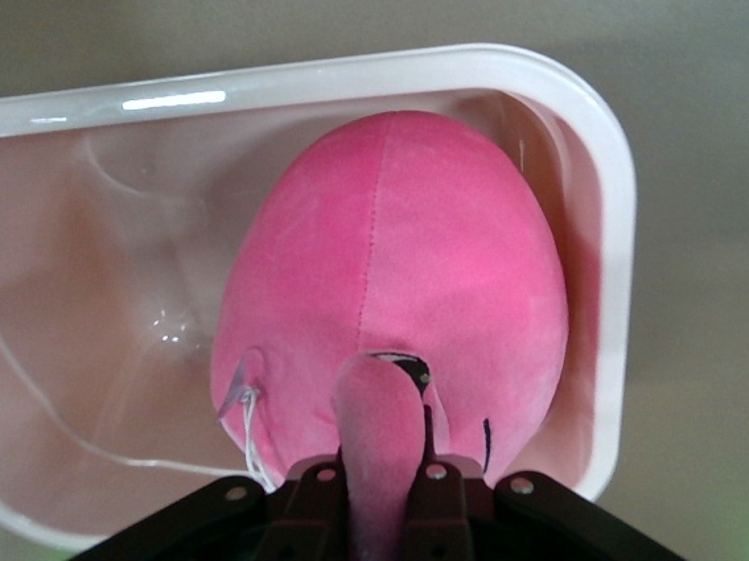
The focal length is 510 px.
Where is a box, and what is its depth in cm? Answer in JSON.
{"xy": [136, 184], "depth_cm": 32.2}
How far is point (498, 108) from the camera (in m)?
0.29
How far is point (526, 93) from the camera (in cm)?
15.9
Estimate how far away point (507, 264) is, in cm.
18.5
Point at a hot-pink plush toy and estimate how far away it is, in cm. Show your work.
Position in the image: (400, 244)
Edges: (265, 473), (520, 175)
Apparent size = √((520 - 265)² + (473 - 175)²) = 392 px
True size ≈ 14.7 cm
Distance from the camera = focal length × true size / apparent size = 510 × 14.7 / 392 = 19.1 cm
